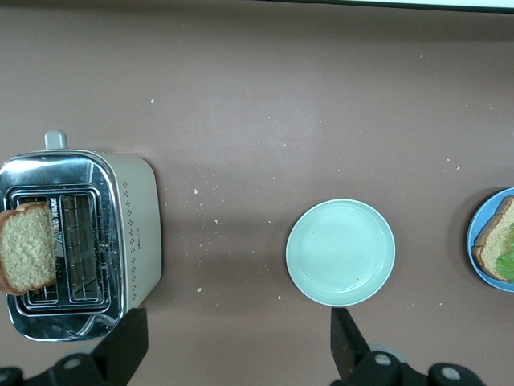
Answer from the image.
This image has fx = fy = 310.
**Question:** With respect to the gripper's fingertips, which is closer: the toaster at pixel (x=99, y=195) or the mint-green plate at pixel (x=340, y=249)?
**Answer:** toaster

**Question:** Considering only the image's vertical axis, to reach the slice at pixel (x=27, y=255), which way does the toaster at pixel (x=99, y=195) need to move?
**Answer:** down

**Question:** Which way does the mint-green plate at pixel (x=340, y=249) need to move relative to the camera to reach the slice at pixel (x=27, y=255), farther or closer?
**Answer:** closer

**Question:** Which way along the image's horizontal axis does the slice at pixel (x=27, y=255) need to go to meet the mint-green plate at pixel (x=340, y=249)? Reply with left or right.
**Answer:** right

